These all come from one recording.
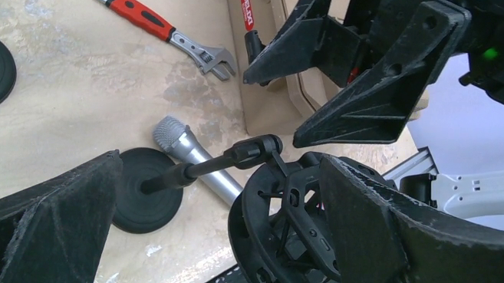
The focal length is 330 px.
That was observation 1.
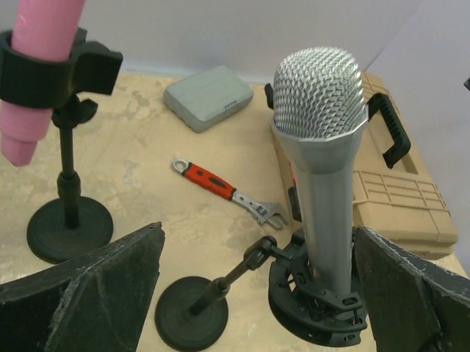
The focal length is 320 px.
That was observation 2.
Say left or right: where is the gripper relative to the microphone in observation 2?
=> left
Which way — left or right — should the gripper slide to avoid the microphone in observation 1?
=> right
